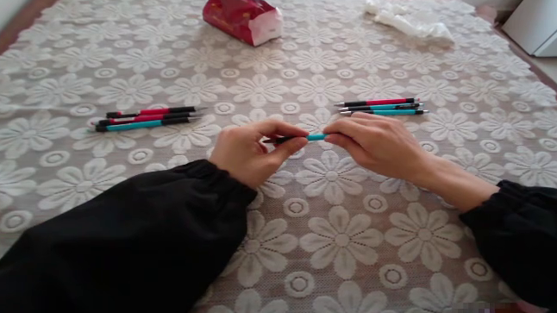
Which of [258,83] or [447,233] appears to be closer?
[447,233]

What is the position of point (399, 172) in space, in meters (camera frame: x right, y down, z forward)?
(0.137, 0.025, 0.280)

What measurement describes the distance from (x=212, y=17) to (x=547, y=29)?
2012mm

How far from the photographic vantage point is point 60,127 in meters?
0.42

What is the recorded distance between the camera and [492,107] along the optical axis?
371 millimetres

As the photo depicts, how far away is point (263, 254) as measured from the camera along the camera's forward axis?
11.63 inches

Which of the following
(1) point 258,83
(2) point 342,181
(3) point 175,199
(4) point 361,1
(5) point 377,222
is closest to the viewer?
(3) point 175,199

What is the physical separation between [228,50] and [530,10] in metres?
2.14

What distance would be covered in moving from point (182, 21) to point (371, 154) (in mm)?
534

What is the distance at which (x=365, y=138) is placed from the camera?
27.7 centimetres

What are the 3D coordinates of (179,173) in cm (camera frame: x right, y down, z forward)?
(-9.3, 2.2, 29.2)

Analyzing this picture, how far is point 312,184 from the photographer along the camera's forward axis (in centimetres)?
33.3

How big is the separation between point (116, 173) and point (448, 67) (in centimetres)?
56.6

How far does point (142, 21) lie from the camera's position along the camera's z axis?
22.51 inches

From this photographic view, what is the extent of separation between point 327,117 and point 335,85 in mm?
90

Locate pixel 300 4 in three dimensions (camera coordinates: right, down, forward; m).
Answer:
(0.052, -0.453, 0.592)

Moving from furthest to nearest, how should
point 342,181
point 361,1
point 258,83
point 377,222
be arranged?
point 361,1
point 258,83
point 342,181
point 377,222

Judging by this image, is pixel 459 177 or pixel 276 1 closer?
pixel 459 177

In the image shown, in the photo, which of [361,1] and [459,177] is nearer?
[459,177]

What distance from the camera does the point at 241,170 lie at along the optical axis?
28.6cm

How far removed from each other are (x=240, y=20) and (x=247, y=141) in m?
0.34

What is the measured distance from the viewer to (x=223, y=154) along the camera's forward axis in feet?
0.96

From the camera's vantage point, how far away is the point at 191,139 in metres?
0.39
